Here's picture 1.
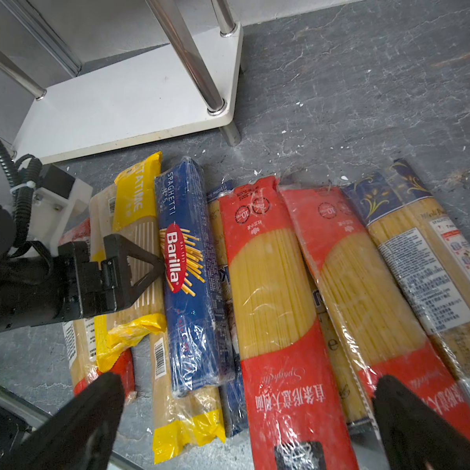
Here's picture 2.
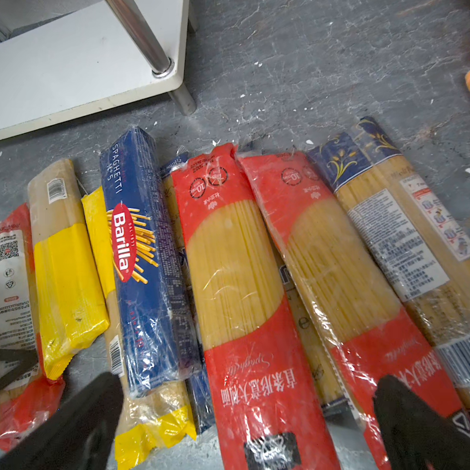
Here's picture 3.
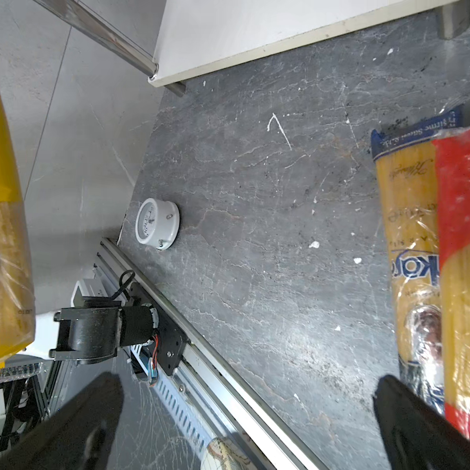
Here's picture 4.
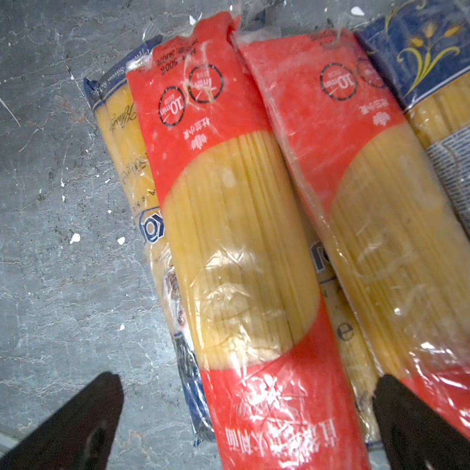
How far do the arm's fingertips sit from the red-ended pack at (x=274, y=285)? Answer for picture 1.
approximately 16.9 cm

